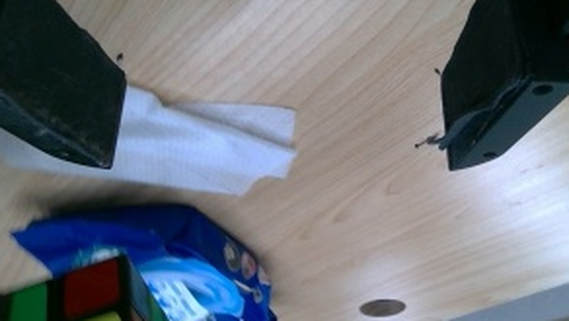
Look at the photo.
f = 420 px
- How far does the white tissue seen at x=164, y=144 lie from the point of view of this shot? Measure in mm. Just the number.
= 250
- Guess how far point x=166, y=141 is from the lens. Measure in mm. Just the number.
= 248
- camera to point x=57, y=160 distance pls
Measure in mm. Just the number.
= 274
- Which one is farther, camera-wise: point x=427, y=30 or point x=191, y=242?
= point x=191, y=242
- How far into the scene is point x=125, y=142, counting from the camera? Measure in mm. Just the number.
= 249
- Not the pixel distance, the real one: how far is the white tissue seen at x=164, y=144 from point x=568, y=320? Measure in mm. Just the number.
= 1524
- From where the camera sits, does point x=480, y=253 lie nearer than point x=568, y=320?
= yep
